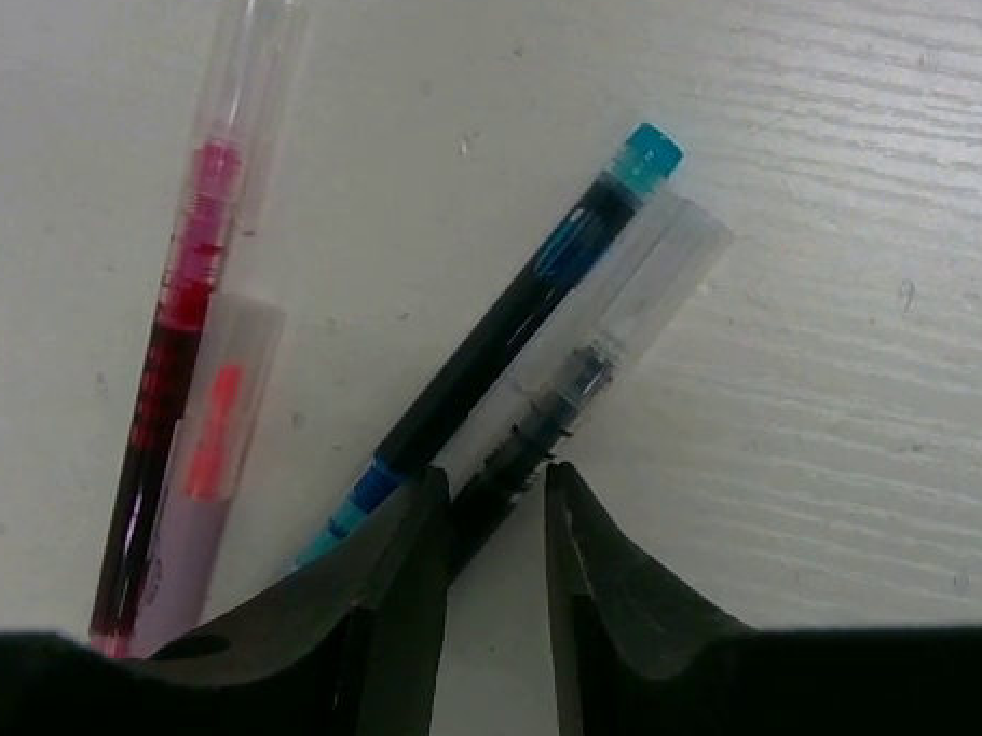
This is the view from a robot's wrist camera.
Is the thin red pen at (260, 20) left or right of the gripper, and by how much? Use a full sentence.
Seen from the wrist camera, the thin red pen at (260, 20) is offset from the fingertips by 1.8 inches to the left.

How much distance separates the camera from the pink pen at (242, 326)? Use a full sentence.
From where the picture was taken, the pink pen at (242, 326) is about 6.4 inches away.

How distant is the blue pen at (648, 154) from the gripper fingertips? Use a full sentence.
The distance from the fingertips to the blue pen at (648, 154) is 2.4 inches.

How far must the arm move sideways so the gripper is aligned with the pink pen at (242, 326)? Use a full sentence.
The lateral shift required before the jaws line up with the pink pen at (242, 326) is 1.9 inches to the left.

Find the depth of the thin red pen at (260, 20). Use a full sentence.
The distance between the lens and the thin red pen at (260, 20) is 6.3 inches.

